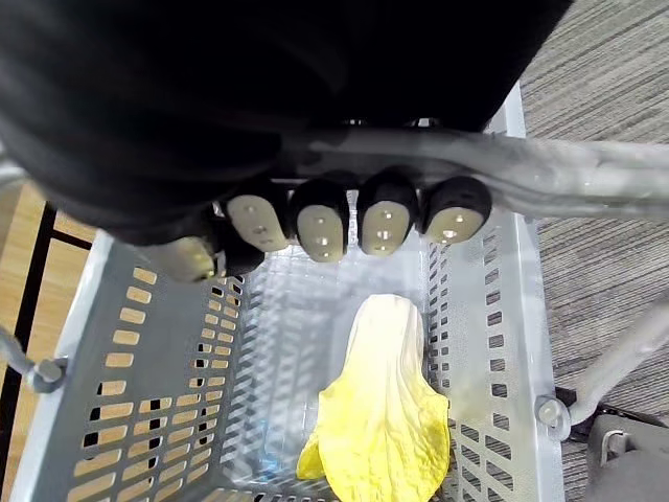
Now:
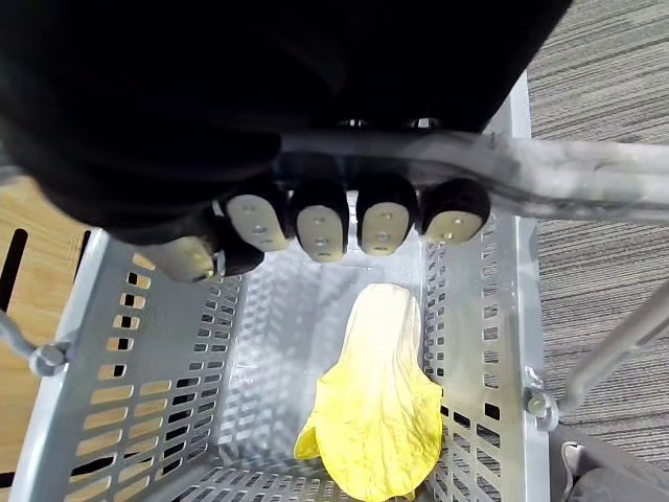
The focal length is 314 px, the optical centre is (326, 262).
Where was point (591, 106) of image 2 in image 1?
[600, 91]
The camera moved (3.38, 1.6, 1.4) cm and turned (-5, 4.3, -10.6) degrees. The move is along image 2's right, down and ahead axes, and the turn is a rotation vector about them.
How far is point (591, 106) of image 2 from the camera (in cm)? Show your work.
In image 1: (600, 91)
Lens distortion: small
Without the rotation = (600, 91) rotated by (5, -4.3, 10.6) degrees = (600, 118)
Disparity in y = 118 - 106 = 12 px
Pixels from centre = 118 - 262 = -144 px
Depth = (focal length * move down - pixels from centre * move ahead) / disparity = (314 * 1.6 - (-144) * 1.4) / 12 = (502.4 - (-201.6)) / 12 = 704 / 12 = 58.7 cm
